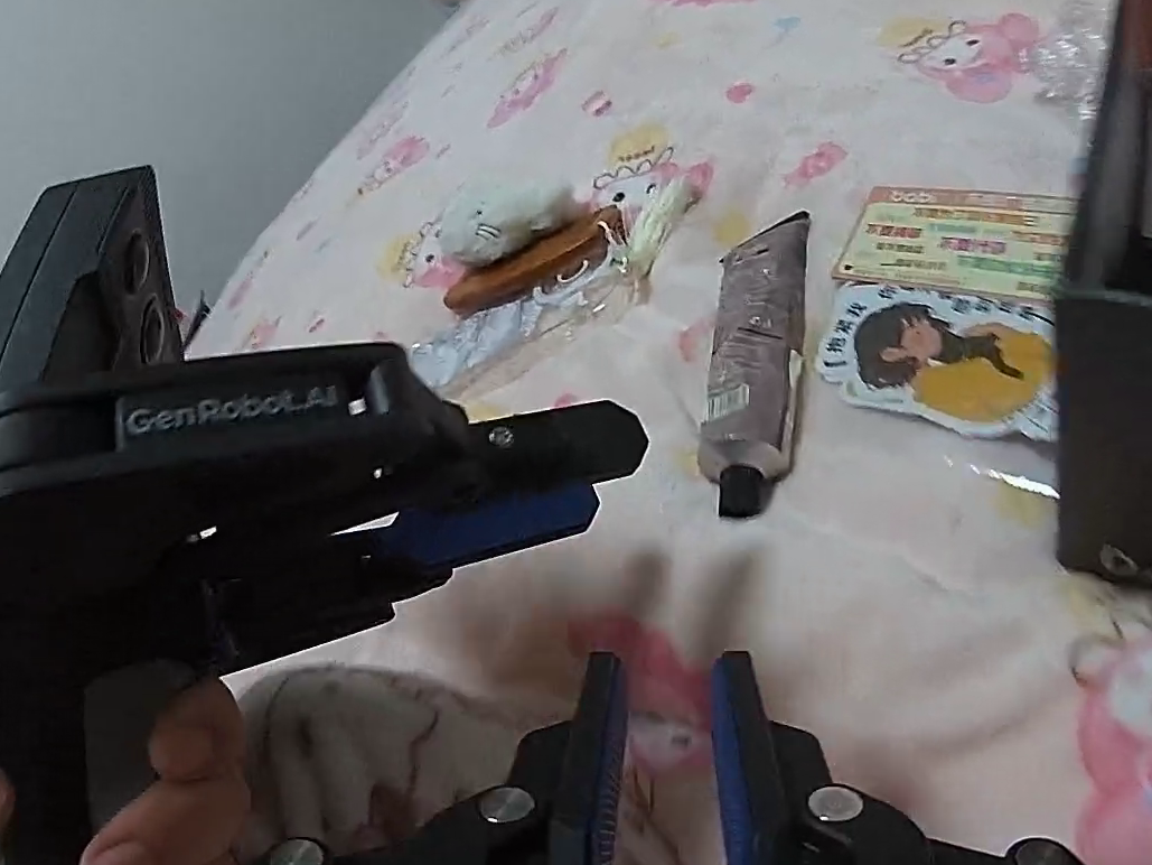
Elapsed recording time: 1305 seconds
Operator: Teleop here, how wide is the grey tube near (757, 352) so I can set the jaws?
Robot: about 3.4 cm
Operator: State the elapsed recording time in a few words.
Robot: 1305 seconds
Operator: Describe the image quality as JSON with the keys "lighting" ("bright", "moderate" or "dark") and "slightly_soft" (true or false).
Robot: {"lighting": "moderate", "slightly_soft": true}
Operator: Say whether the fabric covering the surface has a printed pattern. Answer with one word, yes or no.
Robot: Yes
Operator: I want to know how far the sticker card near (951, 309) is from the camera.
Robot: about 22.0 cm
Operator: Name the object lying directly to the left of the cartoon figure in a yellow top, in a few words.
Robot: a squeezable tube with a black cap
